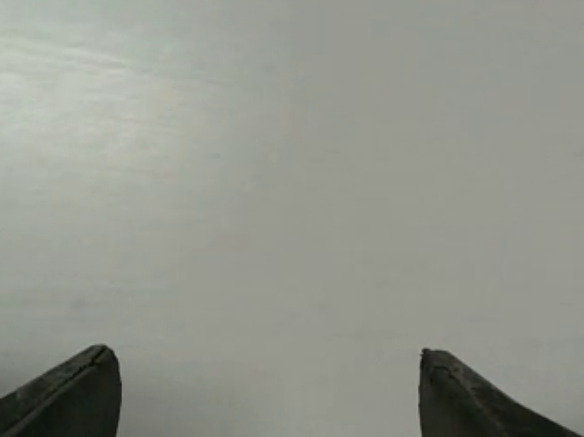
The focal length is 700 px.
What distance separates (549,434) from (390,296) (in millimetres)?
223

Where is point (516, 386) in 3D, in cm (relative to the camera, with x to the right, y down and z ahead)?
(11.6, 8.7, 35.0)

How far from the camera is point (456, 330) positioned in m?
0.332

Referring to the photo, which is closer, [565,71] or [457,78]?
[457,78]

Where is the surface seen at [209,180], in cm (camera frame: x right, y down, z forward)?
(-3.3, -1.4, 27.6)

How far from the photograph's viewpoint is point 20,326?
243 millimetres

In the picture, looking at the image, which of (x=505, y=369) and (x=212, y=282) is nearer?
(x=212, y=282)

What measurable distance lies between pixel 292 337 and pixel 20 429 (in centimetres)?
20.1

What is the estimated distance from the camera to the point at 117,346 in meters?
0.259

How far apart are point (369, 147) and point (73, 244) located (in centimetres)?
13.4

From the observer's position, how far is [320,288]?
29.8 cm

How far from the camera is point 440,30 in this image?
327 millimetres

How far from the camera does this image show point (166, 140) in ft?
0.880

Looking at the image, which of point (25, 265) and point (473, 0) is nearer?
point (25, 265)

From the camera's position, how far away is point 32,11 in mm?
247

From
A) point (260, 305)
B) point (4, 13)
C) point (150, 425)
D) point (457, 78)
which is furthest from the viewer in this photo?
point (457, 78)

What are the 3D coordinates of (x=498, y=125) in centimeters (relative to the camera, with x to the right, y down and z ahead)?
(10.1, -4.5, 34.4)

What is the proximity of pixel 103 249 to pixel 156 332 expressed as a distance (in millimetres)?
38

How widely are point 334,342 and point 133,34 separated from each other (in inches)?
5.90

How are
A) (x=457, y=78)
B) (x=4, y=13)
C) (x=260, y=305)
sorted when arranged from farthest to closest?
1. (x=457, y=78)
2. (x=260, y=305)
3. (x=4, y=13)

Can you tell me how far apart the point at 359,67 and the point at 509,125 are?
0.090 metres

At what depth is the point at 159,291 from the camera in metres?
0.266

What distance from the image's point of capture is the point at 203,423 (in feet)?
0.898
